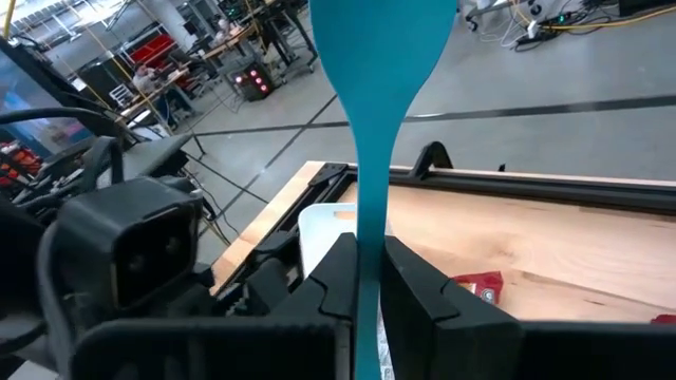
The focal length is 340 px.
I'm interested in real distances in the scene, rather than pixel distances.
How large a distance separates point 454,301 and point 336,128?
287.7cm

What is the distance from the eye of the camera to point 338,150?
8.403 feet

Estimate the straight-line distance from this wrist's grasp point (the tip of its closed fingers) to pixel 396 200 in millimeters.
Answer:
420

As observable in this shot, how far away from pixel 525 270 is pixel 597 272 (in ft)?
0.192

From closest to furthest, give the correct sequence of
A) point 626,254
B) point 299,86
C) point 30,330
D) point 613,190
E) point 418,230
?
1. point 30,330
2. point 626,254
3. point 613,190
4. point 418,230
5. point 299,86

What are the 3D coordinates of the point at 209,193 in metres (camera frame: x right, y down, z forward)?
(-1.171, 0.015, 3.126)

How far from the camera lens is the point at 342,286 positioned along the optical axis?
70 millimetres

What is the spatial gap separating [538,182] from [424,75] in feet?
1.226

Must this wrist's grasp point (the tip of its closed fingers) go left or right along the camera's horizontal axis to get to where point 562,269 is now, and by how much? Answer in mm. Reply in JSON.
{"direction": "right", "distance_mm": 204}

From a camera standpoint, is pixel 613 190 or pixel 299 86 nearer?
pixel 613 190

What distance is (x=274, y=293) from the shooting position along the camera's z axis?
177 mm

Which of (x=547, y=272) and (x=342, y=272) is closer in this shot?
(x=342, y=272)

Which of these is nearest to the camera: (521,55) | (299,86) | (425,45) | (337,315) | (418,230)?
(337,315)

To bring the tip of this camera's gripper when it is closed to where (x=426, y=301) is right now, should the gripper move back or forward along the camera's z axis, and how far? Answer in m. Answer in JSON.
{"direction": "back", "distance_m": 0.045}

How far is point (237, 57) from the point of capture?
4657 mm

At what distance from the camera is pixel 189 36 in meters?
4.779

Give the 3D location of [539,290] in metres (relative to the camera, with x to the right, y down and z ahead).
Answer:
(0.190, 0.093, 0.322)

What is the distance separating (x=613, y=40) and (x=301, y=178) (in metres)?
2.379

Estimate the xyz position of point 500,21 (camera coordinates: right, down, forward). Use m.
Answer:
(1.449, -1.524, 3.044)

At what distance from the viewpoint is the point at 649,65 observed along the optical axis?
1.765 m

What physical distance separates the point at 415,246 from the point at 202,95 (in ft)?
18.603

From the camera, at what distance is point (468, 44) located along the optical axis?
301.2 centimetres

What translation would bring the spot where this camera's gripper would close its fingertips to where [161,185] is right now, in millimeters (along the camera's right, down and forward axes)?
(-96, -22, 56)

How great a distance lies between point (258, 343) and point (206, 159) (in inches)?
165.36

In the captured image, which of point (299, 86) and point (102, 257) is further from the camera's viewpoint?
point (299, 86)

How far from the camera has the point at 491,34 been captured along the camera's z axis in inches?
116.10

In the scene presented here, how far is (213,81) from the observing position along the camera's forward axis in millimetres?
5323
